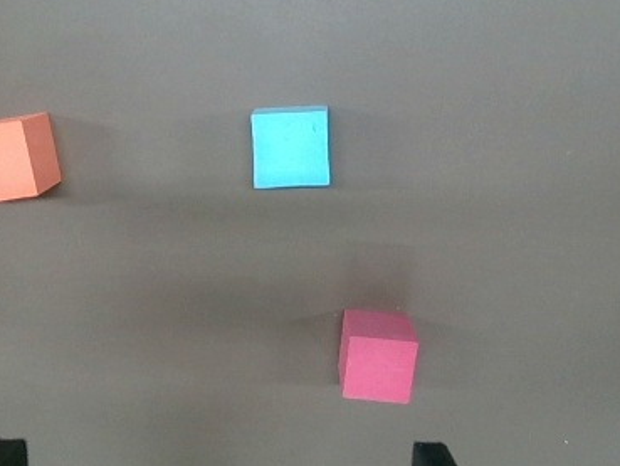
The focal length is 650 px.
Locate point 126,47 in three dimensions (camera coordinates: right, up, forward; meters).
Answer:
(-0.157, 0.158, 0.541)

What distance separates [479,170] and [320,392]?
0.849 feet

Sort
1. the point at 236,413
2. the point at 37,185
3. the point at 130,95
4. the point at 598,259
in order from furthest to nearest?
the point at 236,413
the point at 598,259
the point at 130,95
the point at 37,185

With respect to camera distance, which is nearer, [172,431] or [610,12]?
[610,12]

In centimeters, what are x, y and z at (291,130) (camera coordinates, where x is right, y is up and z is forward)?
(-1.5, 8.0, 50.7)

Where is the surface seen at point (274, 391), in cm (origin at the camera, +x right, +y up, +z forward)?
(-3.5, -15.4, 63.9)

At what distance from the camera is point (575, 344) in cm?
63.1

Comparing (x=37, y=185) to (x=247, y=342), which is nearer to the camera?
(x=37, y=185)

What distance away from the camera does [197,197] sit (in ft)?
1.91

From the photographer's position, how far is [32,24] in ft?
1.75

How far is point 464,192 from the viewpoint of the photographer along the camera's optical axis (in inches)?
23.04

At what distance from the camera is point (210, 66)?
54.8 centimetres

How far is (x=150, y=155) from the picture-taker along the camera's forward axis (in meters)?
0.57

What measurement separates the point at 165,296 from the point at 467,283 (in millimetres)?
281

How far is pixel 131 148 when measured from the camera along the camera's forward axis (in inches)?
22.31

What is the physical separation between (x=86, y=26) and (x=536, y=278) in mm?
457

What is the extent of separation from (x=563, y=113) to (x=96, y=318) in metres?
0.46

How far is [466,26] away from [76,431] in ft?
1.75

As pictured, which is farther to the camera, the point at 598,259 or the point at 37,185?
the point at 598,259

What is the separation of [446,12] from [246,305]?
1.024ft

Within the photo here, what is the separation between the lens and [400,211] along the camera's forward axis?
58.9cm

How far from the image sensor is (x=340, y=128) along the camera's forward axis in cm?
56.6

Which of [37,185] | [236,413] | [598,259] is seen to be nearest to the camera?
[37,185]
